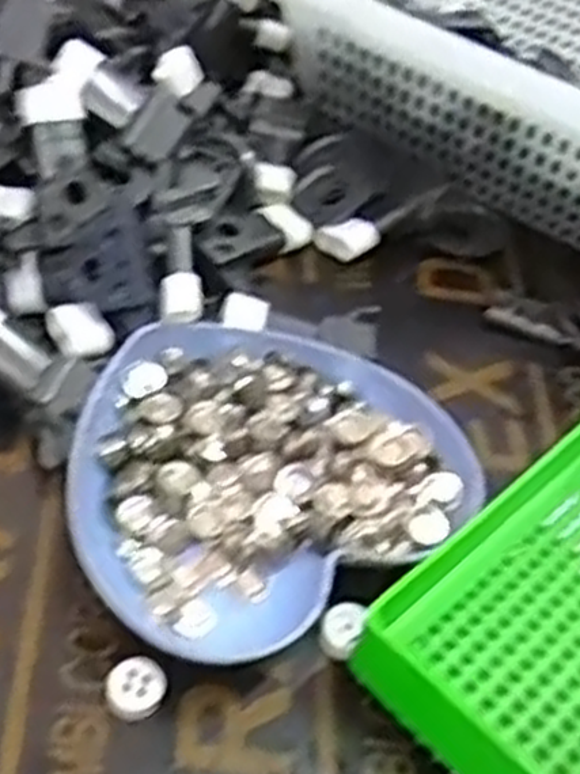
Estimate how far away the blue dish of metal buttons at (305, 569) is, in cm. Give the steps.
Edges: (65, 494), (486, 494)
Physical span ≈ 15.3 cm
Apparent span = 486 − 65 = 421 px
Focal length ≈ 1030 px
Depth = focal length × physical span / apparent span = 1030 × 15.3 / 421 = 37.4 cm
